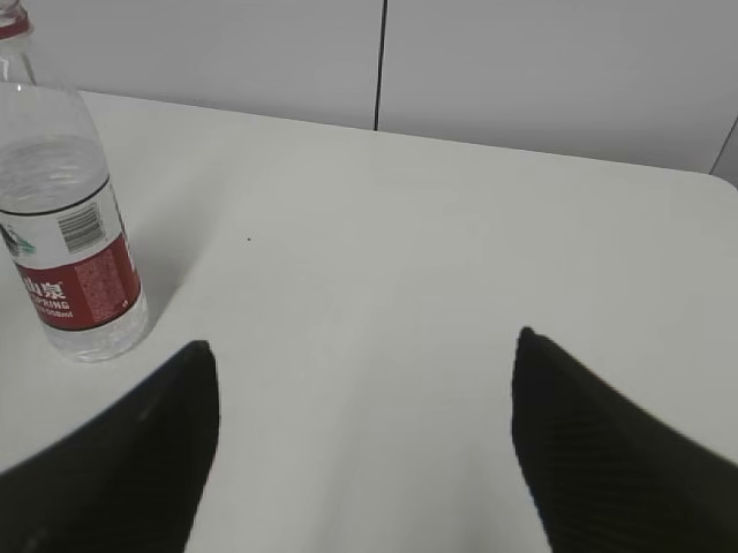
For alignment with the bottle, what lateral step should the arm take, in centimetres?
left 15.6 cm
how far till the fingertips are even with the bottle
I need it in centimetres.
18.2 cm
